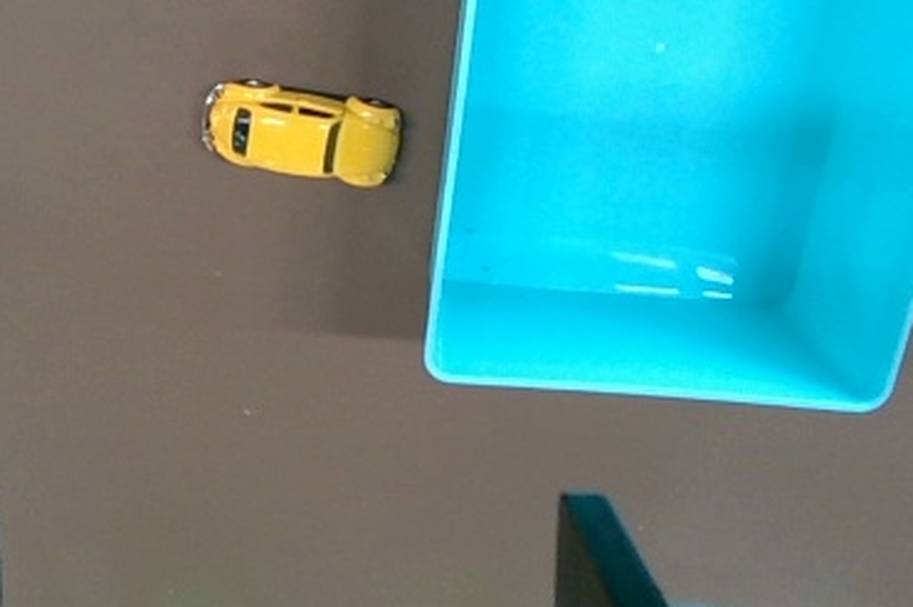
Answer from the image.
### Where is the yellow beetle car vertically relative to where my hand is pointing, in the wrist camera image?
Up: 1.5in.

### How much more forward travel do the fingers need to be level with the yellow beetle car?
14.1in.

